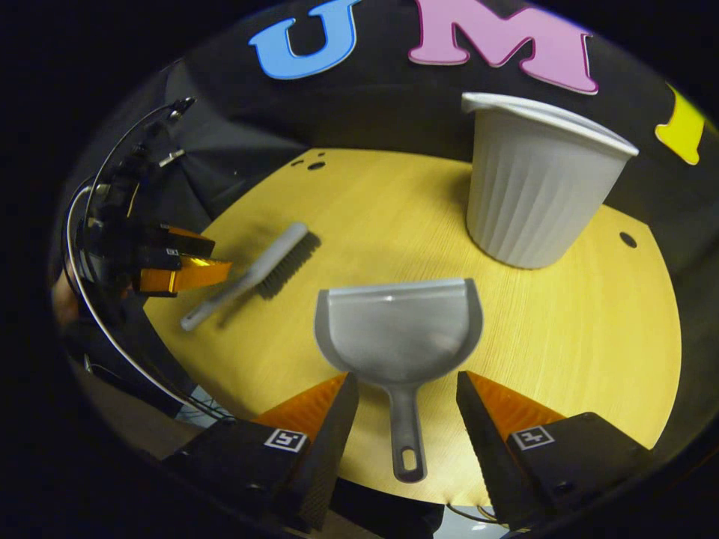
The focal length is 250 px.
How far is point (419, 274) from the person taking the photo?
317mm

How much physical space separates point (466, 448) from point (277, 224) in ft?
1.673

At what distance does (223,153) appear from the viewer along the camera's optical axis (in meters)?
0.563

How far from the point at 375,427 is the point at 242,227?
490 millimetres

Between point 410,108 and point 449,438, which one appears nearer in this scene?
point 449,438

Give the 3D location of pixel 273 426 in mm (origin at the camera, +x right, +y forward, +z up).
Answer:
(-43, 81, -78)

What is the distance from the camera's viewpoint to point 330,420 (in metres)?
0.089

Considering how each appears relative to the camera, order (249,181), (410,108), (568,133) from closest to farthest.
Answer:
(568,133) → (410,108) → (249,181)

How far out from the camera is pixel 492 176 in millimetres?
222

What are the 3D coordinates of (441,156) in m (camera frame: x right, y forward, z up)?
(0.183, 0.489, 0.308)

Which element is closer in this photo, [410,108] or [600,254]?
[600,254]

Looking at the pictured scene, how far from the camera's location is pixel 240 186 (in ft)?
2.247

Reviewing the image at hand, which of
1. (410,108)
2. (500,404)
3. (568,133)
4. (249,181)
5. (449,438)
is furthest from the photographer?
(249,181)

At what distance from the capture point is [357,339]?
10.42 inches

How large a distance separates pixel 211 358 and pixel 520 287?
19.08 inches

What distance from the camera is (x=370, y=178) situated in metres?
0.485

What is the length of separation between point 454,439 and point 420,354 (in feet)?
0.405

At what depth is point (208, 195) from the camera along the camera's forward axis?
0.652 metres

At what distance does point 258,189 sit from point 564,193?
0.659 meters

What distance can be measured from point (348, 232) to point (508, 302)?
10.68 inches

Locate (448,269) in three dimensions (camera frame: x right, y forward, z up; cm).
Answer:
(12.2, 31.4, 0.1)

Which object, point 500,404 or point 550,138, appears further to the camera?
point 550,138

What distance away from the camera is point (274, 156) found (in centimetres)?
65.0
